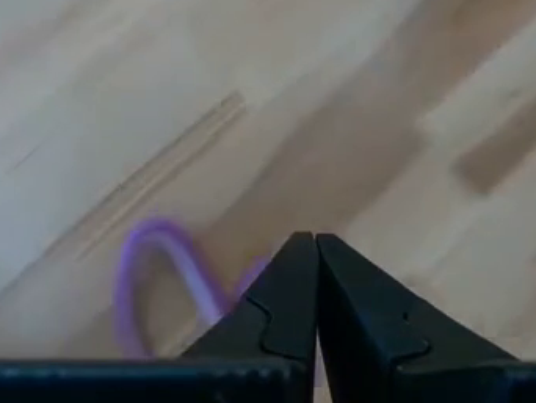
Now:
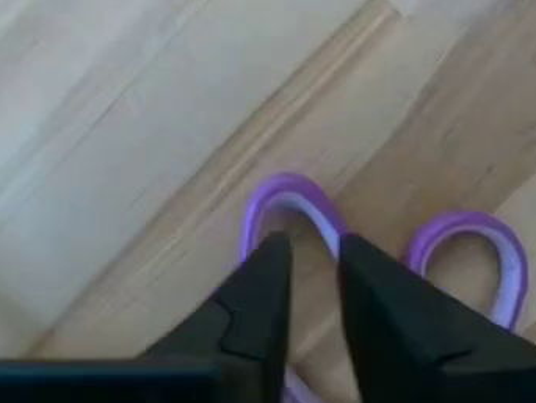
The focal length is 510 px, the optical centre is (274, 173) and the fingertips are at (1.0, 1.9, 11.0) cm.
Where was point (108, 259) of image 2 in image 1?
[13, 276]
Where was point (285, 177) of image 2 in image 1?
[158, 220]
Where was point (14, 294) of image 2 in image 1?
out of view
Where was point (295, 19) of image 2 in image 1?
[177, 102]
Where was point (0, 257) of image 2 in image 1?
out of view
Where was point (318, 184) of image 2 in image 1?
[184, 228]
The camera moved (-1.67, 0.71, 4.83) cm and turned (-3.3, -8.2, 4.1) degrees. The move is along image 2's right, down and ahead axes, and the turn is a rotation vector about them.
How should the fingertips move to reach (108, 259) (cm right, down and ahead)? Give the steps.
In image 1: (13, 276)
Lens distortion: small
Corrected for the turn = (13, 276) rotated by (3.3, 8.2, -4.1) degrees = (108, 255)
Shift in y = 255 - 259 = -4 px, too small to triangulate
Depth by eye ~ 13.8 cm
Right of the camera = (x - centre x) * depth / focal length = (108 - 274) * 13.8 / 510 = -4.5 cm
Down from the camera = (y - centre y) * depth / focal length = (259 - 173) * 13.8 / 510 = 2.3 cm
From the fingertips = (right, down, depth) - fingertips = (-4.5, 2.3, 13.8) - (1.0, 1.9, 11.0) = (-5.5, 0.4, 2.8) cm
Would the fingertips close on that exact spot? no
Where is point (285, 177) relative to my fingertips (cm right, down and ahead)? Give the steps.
In image 1: (158, 220)
Lens distortion: small
Corrected for the turn = (158, 220) rotated by (3.3, 8.2, -4.1) degrees = (236, 195)
Shift in x = 236 - 285 = -49 px
Pixels from centre = 236 - 274 = -38 px
Depth = (focal length * move right - pixels from centre * move ahead) / shift = (510 * (-1.67) - (-38) * 4.83) / (-49) = (-851.7 - (-183.54)) / (-49) = -668.16 / (-49) = 13.6 cm
Right of the camera = (x - centre x) * depth / focal length = (285 - 274) * 13.6 / 510 = 0.3 cm
Down from the camera = (y - centre y) * depth / focal length = (177 - 173) * 13.6 / 510 = 0.1 cm
From the fingertips = (right, down, depth) - fingertips = (0.3, 0.1, 13.6) - (1.0, 1.9, 11.0) = (-0.7, -1.8, 2.6) cm
Would the fingertips close on that exact spot? no
